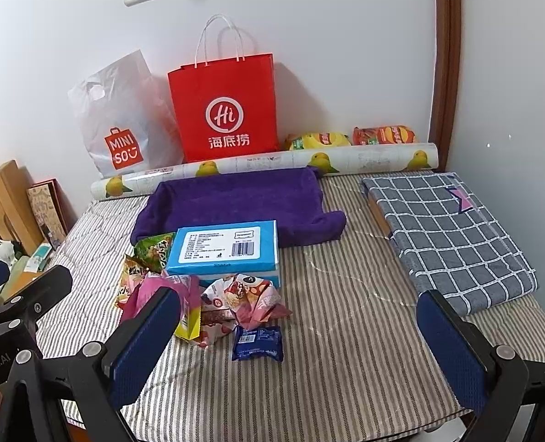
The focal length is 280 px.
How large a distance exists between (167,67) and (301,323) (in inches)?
26.30

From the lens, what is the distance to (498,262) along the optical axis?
33.8 centimetres

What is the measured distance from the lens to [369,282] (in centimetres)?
38.7

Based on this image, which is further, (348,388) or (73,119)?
(73,119)

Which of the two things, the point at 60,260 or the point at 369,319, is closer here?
the point at 369,319

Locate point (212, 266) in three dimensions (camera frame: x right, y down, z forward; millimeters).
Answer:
(-80, 60, 367)

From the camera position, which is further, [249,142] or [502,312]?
[249,142]

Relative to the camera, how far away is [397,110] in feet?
2.293

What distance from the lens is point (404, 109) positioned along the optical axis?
2.288ft

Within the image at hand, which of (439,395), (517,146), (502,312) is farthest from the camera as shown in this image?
(517,146)

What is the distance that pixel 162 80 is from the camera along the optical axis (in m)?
0.636

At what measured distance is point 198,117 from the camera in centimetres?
58.8

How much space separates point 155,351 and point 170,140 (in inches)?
24.94

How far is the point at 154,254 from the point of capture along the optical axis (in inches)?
16.11

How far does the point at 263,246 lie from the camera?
0.382 metres

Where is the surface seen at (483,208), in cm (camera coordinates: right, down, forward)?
(40.6, -2.1, 43.4)

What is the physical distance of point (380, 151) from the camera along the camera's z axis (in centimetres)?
60.0

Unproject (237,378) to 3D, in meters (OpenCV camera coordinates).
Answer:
(-0.045, 0.184, 0.292)

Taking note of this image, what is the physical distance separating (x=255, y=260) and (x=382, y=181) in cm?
31.7

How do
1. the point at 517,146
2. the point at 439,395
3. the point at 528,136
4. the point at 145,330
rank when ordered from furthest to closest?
the point at 517,146
the point at 528,136
the point at 439,395
the point at 145,330

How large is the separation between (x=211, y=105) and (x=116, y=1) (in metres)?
0.438

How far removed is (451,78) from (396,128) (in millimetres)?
225

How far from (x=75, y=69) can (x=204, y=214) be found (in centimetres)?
60.9
